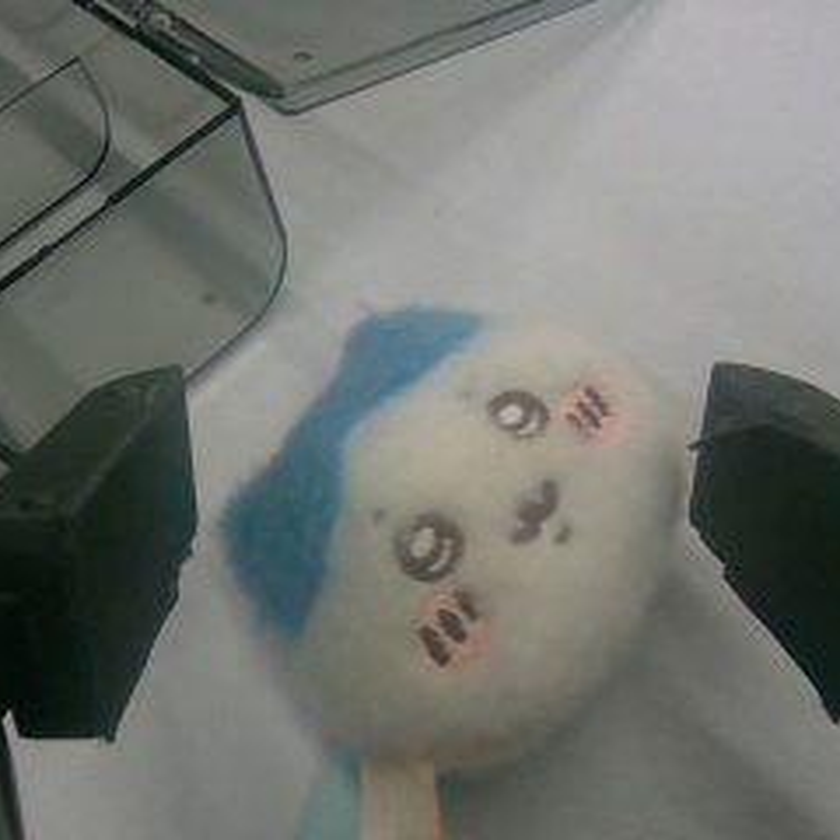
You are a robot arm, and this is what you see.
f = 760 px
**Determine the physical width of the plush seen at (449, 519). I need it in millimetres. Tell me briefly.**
The physical width of the plush seen at (449, 519) comes out to 52 millimeters.

